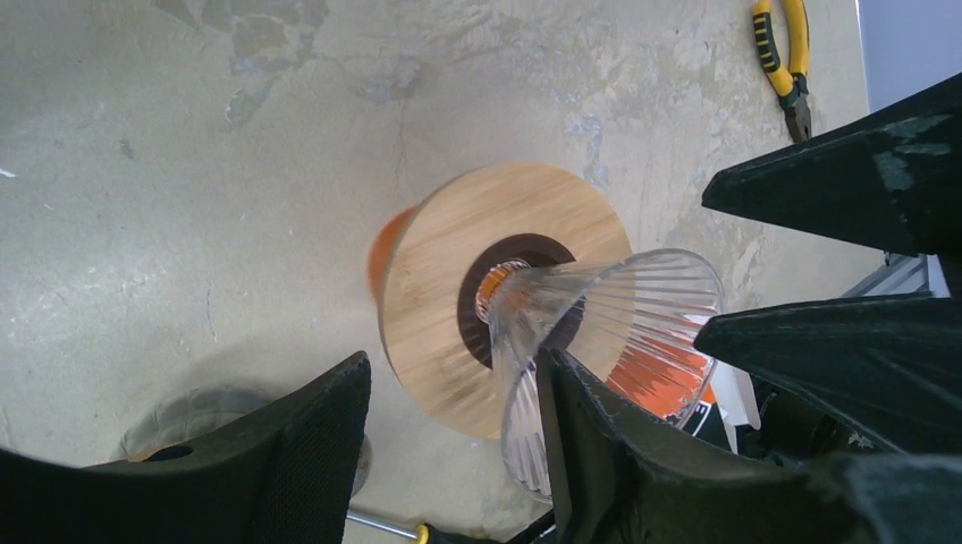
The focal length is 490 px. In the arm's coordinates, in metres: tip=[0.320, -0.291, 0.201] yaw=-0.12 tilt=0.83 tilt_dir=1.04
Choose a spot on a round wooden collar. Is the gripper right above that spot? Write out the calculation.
Round wooden collar: pixel (515, 198)
Spot straight below the gripper: (420, 327)
Error right in the image ~ 0.040 m
Error up in the image ~ 0.050 m
Image right, in the arm's axes = (cos(yaw), sin(yaw)) = (cos(-0.12), sin(-0.12)) = (0.993, -0.120)
Image up, in the arm's axes = (-sin(yaw), cos(yaw)) = (0.120, 0.993)
Move = error right * image right + error up * image up = 0.040 * (0.993, -0.120) + 0.050 * (0.120, 0.993) = (0.046, 0.045) m
Target = tip + move = (0.320, -0.291) + (0.046, 0.045) = (0.366, -0.246) m
Distance to move = sqrt(0.046**2 + 0.045**2) = 0.064 m
Lined up (within 0.02 m)? 0.064 >= 0.02, so no
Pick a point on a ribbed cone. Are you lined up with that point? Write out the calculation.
Ribbed cone: pixel (623, 312)
Spot straight below the gripper: (420, 327)
Error right in the image ~ 0.098 m
Error up in the image ~ 0.000 m
Image right, in the arm's axes = (cos(yaw), sin(yaw)) = (cos(-0.12), sin(-0.12)) = (0.993, -0.120)
Image up, in the arm's axes = (-sin(yaw), cos(yaw)) = (0.120, 0.993)
Move = error right * image right + error up * image up = 0.098 * (0.993, -0.120) + 0.000 * (0.120, 0.993) = (0.097, -0.012) m
Target = tip + move = (0.320, -0.291) + (0.097, -0.012) = (0.417, -0.303) m
Distance to move = sqrt(0.097**2 + (-0.012)**2) = 0.098 m
Lined up (within 0.02 m)? 0.098 >= 0.02, so no
